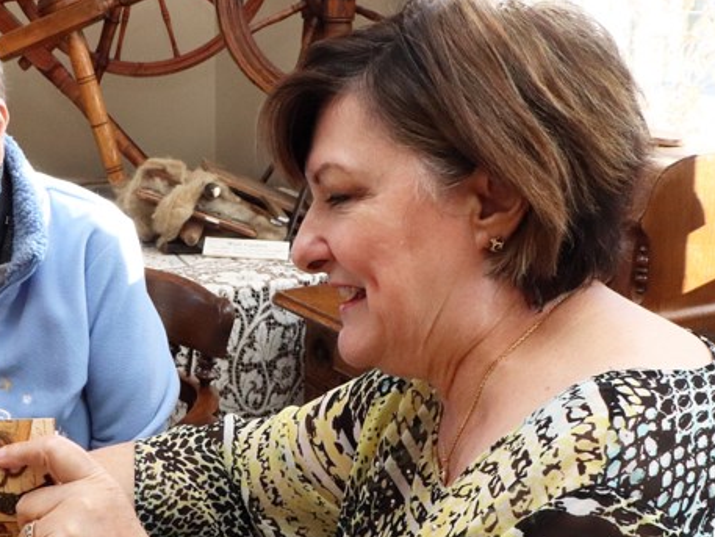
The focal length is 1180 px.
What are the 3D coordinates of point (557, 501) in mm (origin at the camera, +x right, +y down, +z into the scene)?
(129, 152, 780)

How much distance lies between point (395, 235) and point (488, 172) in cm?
9

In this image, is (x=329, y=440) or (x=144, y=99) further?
(x=144, y=99)

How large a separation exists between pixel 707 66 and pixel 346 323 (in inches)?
66.6

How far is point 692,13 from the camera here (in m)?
2.51

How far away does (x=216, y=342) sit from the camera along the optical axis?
5.82 feet

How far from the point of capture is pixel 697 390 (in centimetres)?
85

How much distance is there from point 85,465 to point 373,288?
0.30 m

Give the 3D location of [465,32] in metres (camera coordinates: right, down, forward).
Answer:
(0.08, -0.17, 0.91)

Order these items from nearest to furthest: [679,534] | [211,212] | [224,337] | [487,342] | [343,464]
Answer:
[679,534], [487,342], [343,464], [224,337], [211,212]

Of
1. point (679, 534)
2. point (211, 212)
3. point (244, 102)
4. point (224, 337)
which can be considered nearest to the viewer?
point (679, 534)

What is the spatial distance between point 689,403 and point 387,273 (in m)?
0.24

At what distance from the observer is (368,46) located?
0.96 m

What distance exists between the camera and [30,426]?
922mm

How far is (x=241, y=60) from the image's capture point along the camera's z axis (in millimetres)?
2727

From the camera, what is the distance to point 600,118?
0.91 m

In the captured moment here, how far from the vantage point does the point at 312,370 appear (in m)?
2.39

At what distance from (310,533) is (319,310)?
1077 mm

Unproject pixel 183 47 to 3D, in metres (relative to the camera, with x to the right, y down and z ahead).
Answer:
(-0.55, -0.70, 3.79)

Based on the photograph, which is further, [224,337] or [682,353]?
[224,337]

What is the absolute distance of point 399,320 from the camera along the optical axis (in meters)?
0.95

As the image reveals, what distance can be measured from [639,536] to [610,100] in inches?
13.0

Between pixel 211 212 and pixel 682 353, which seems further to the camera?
pixel 211 212
